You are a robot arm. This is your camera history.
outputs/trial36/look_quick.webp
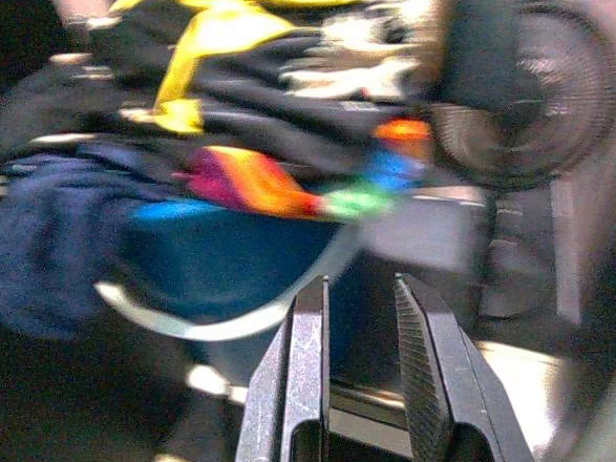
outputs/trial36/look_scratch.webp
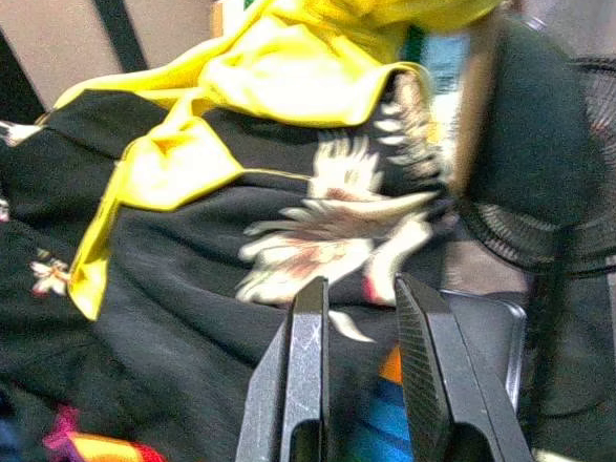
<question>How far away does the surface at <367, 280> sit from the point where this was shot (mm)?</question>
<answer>177 millimeters.</answer>
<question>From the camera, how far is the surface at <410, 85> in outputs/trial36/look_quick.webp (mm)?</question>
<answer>306 millimeters.</answer>
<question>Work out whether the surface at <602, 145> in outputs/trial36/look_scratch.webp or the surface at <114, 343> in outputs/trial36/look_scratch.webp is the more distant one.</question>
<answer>The surface at <602, 145> in outputs/trial36/look_scratch.webp.</answer>
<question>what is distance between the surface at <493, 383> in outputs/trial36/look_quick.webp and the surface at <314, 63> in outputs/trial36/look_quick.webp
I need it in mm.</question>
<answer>290 millimeters.</answer>
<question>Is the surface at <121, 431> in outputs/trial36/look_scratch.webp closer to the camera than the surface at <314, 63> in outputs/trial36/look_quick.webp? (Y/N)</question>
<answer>Y.</answer>
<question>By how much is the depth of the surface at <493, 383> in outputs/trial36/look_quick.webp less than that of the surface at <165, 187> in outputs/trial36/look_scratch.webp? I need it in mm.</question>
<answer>139 millimeters.</answer>
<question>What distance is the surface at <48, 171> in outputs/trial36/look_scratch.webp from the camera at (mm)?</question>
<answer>276 millimeters.</answer>
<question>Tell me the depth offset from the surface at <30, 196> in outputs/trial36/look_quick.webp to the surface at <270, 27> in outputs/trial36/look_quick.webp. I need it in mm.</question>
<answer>68 millimeters.</answer>
